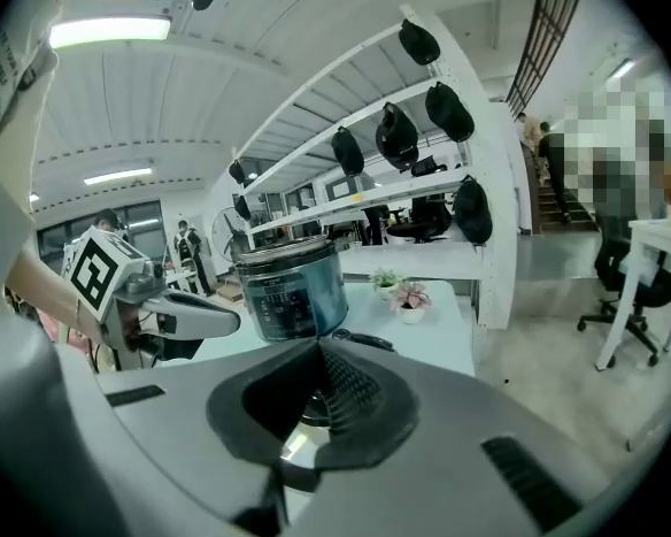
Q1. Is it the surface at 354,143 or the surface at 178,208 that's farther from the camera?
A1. The surface at 178,208, by depth.

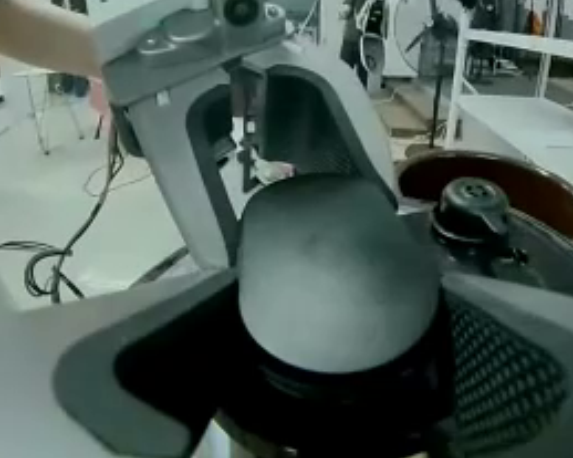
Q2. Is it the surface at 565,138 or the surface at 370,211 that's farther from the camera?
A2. The surface at 565,138, by depth.

